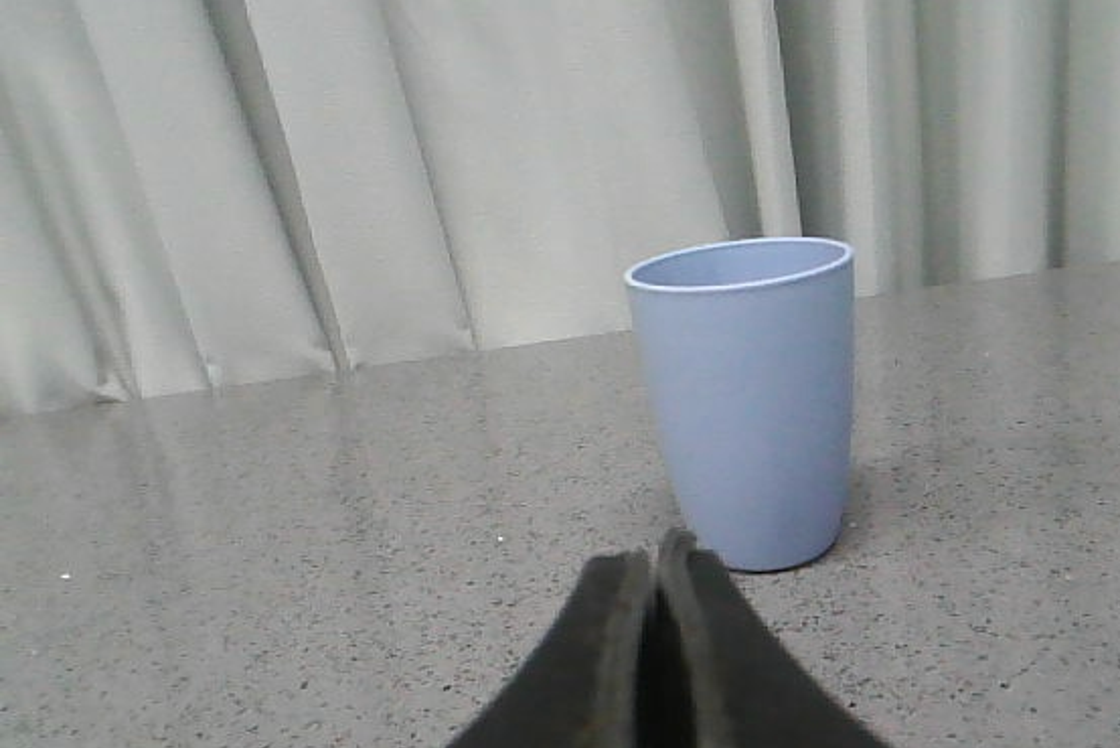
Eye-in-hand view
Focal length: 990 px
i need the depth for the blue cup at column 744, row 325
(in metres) about 0.30 metres
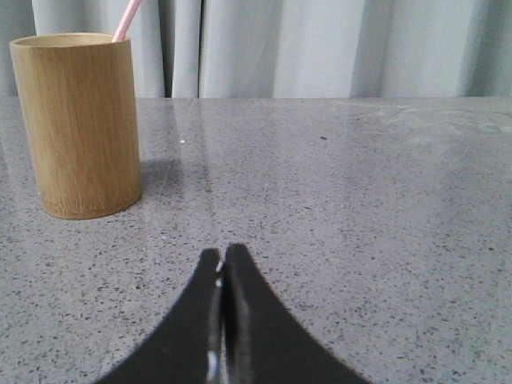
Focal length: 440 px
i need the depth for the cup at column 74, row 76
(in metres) about 0.29 metres
